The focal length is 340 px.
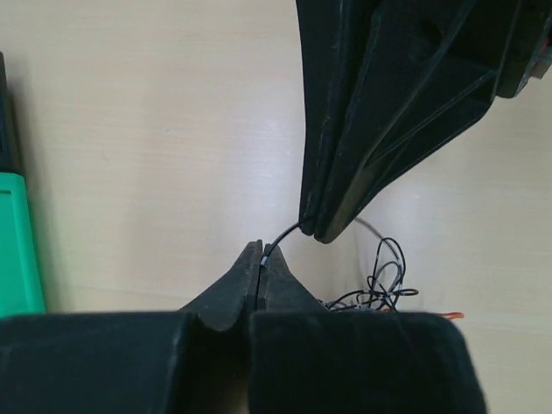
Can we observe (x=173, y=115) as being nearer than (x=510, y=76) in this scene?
No

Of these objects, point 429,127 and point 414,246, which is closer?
point 429,127

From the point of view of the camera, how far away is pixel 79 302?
0.869ft

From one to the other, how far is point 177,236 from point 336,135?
199mm

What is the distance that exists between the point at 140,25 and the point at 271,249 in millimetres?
298

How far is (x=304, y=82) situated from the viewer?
0.341ft

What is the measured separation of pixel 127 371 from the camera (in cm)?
3.0

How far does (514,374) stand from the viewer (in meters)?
0.234

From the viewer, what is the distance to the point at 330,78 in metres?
0.097

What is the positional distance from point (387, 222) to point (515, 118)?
14.1cm

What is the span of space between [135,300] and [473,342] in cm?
25.3

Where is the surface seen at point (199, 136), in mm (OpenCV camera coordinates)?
(-65, -60, 293)

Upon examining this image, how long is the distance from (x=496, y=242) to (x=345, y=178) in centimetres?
20.9

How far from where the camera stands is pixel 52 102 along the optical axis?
310 mm

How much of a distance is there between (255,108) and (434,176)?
159 millimetres

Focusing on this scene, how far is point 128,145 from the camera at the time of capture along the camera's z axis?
0.295 meters

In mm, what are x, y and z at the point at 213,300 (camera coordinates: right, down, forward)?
(-15, 23, 84)

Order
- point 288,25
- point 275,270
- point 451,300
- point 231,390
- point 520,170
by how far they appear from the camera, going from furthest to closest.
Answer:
point 288,25
point 520,170
point 451,300
point 275,270
point 231,390

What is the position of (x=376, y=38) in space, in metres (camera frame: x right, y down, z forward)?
(0.024, -0.040, 0.081)

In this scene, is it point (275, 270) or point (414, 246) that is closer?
point (275, 270)

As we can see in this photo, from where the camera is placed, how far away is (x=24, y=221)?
0.832 feet

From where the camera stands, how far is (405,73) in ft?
0.270

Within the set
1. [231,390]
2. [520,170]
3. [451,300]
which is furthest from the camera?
[520,170]
